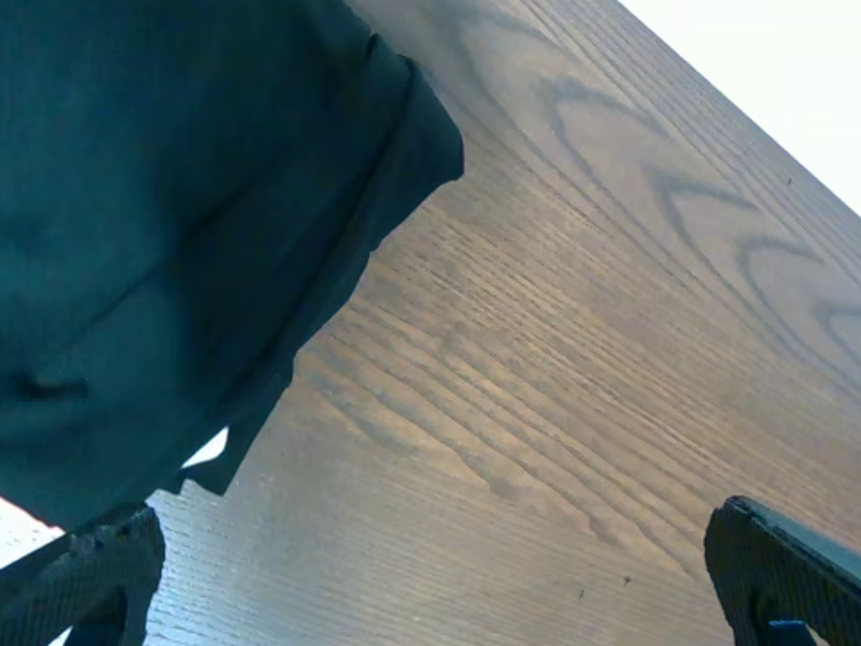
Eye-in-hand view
[request] pointing at the dark cloth seen at 147,162: required horizontal and vertical move
[cm] Just the number. Positive means left and down.
[reply] [9.7, -3.5]
[request] Along the gripper's axis, how far is the dark cloth seen at 147,162 ahead of the jaws in cm? Just the number.
[reply] 12.9
